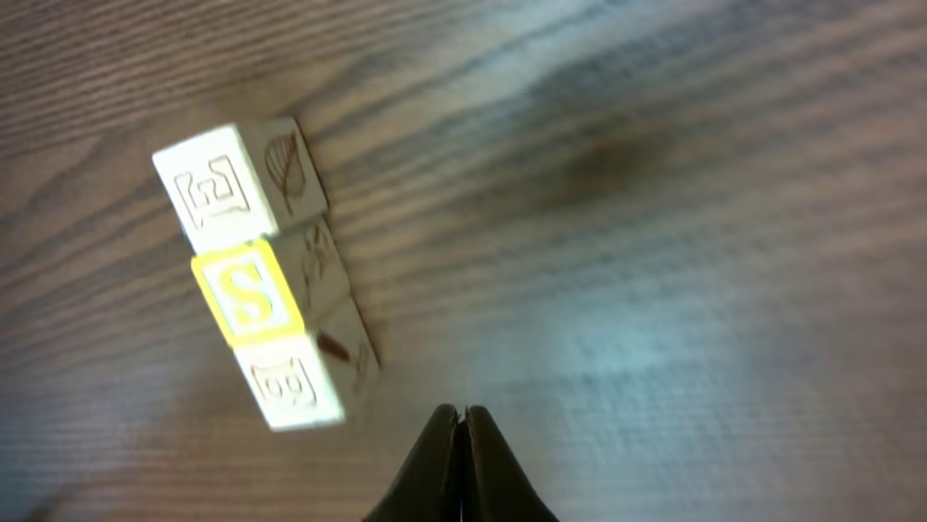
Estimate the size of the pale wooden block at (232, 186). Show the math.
Real span ≈ 4.0 cm
Edge pixels: (176, 208), (309, 157)
Apparent span = √((309 − 176)² + (208 − 157)²) = 142 px
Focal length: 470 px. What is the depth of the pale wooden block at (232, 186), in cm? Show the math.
Distance from the camera = focal length × real span / apparent span = 470 × 4.0 / 142 = 13.2 cm
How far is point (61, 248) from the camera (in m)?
0.189
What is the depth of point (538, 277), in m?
0.145
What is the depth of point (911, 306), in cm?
12.3
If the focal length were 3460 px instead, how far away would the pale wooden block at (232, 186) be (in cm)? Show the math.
Distance from the camera = focal length × real span / apparent span = 3460 × 4.0 / 142 = 97.5 cm
